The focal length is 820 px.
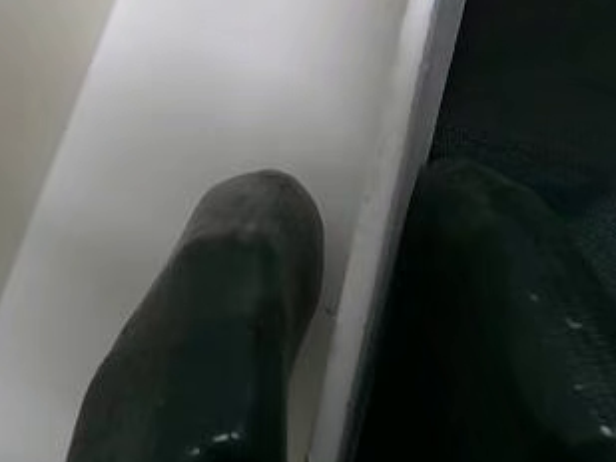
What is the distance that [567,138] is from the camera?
0.380 feet

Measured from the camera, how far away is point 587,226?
0.111 meters

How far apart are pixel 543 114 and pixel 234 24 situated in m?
0.058

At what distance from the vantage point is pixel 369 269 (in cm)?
7.2

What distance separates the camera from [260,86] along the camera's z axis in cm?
13.7

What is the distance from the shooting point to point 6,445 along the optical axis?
12.7cm

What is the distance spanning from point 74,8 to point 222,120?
1.34 inches

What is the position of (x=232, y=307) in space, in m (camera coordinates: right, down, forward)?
(-0.006, 0.006, 0.066)

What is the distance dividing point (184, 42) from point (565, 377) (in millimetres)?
103

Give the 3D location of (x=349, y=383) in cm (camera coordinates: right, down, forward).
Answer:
(0.4, 1.3, 7.2)

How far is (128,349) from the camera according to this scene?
6.7 centimetres

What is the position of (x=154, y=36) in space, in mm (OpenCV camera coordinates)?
(-29, -36, 145)

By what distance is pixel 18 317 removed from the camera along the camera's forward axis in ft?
0.439

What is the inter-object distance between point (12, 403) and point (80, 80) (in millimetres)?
57

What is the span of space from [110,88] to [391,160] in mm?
85

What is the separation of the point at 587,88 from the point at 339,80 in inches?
1.53

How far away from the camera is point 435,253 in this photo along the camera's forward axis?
0.078 meters

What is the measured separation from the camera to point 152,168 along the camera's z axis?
13.9 cm
